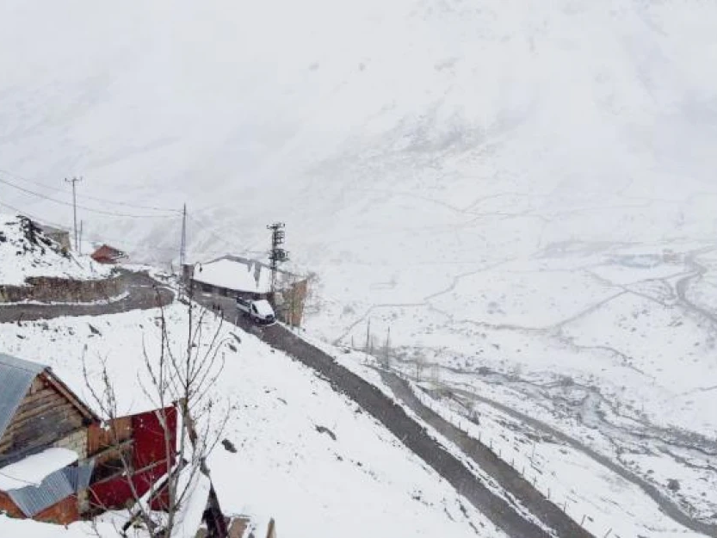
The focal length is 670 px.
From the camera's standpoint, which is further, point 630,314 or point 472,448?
point 630,314

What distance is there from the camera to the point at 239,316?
4442 cm

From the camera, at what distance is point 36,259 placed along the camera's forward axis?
3384 cm

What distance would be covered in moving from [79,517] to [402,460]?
18.2m

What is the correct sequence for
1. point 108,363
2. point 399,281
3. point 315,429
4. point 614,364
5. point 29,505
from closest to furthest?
point 29,505, point 108,363, point 315,429, point 614,364, point 399,281

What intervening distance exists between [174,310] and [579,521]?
2261 centimetres

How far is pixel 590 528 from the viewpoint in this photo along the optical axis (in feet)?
104

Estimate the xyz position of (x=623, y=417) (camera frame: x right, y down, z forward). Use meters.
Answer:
(20.94, 11.74, 54.94)

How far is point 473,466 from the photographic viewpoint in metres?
33.3

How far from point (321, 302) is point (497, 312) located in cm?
1913

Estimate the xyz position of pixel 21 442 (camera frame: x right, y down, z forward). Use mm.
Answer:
(-6921, 3571, 13431)

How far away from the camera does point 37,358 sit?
24917mm

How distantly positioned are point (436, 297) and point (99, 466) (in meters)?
62.8

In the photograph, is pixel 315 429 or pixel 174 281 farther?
pixel 174 281

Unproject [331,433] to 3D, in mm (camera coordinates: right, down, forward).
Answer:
(-1151, 7008, 28735)

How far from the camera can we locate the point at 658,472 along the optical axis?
1816 inches

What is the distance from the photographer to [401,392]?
133 ft

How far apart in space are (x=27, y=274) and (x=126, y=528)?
2444cm

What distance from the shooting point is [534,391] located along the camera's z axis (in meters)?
58.6

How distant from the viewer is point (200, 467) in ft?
42.3

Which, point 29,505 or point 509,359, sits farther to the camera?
point 509,359

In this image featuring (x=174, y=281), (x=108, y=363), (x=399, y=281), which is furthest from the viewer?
(x=399, y=281)

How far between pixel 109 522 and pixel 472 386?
48.0m
